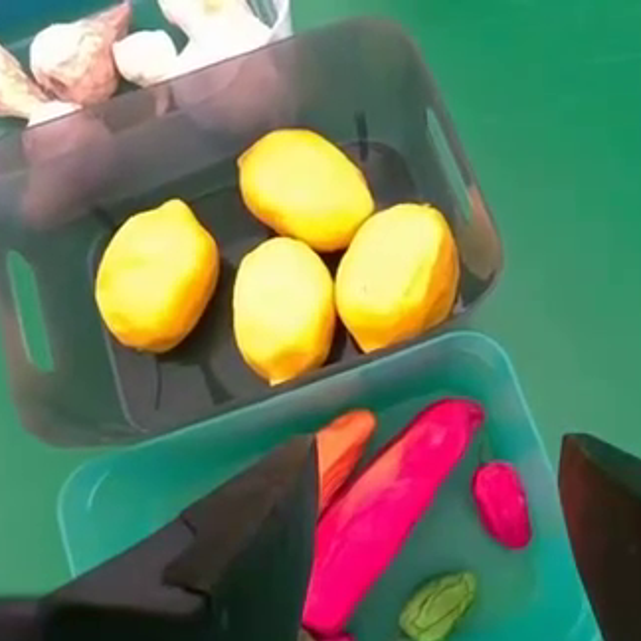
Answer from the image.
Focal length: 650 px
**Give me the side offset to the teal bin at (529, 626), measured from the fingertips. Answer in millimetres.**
Right 55 mm

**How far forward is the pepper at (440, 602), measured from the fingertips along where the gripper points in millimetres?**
About 135 mm

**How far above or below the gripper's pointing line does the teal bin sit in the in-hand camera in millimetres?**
Down 163 mm

